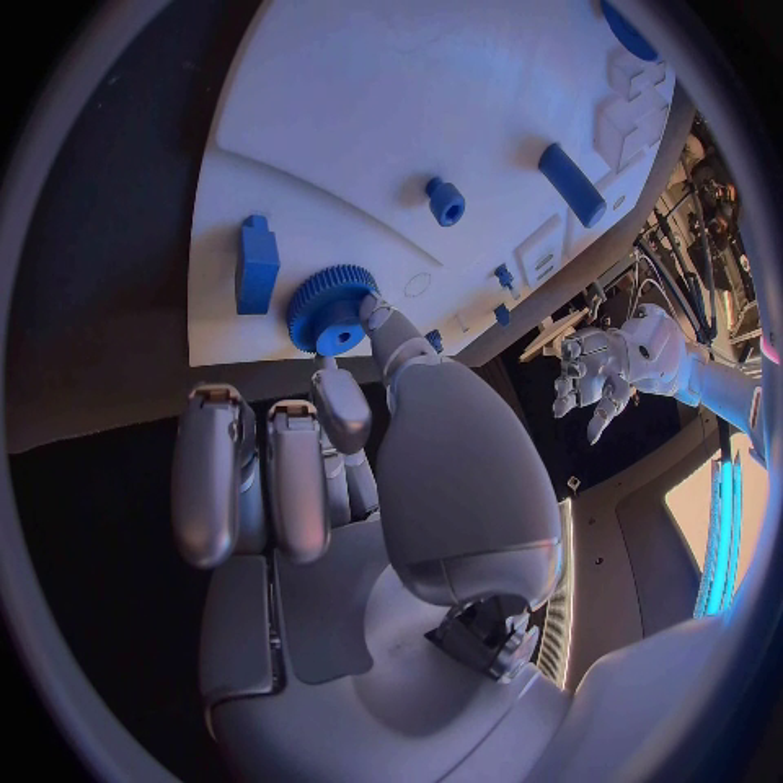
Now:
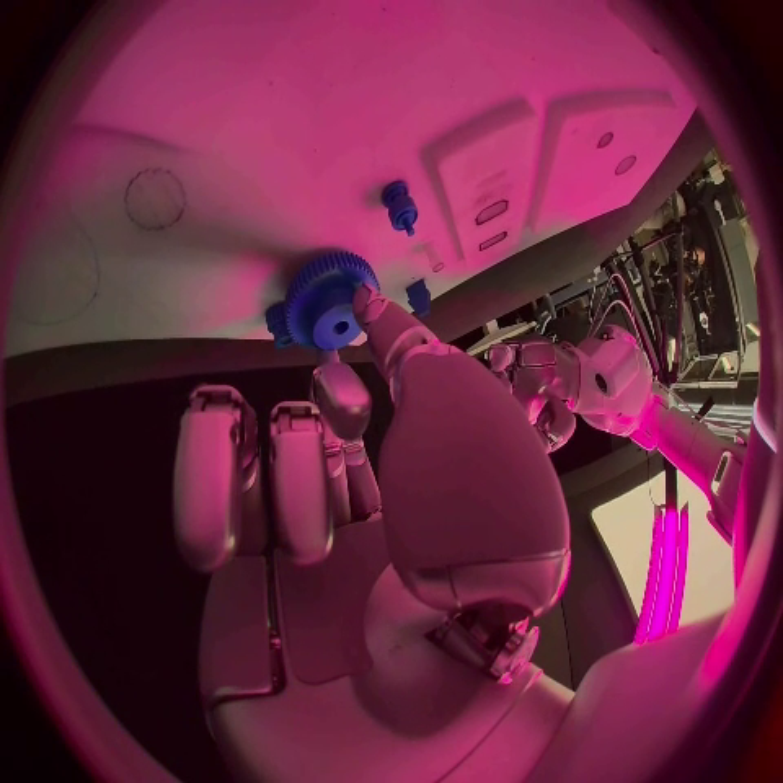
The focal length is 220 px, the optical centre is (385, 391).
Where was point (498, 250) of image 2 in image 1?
[548, 275]
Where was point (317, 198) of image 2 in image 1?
[471, 278]
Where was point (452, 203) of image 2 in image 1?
[525, 266]
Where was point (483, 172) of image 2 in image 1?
[540, 249]
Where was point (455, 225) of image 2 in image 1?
[525, 274]
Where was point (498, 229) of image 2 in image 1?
[547, 266]
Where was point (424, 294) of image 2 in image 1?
[507, 313]
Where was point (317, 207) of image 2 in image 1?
[470, 282]
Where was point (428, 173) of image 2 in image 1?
[515, 257]
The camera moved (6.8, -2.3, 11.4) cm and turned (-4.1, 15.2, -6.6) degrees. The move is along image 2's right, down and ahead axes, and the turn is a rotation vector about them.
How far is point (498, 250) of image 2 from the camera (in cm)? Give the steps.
Match in image 1: (548, 275)
Lens distortion: too large to triangulate
Depth ≈ 16.7 cm
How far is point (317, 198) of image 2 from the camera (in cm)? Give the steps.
Match in image 1: (471, 278)
Lens distortion: too large to triangulate
Depth ≈ 7.8 cm
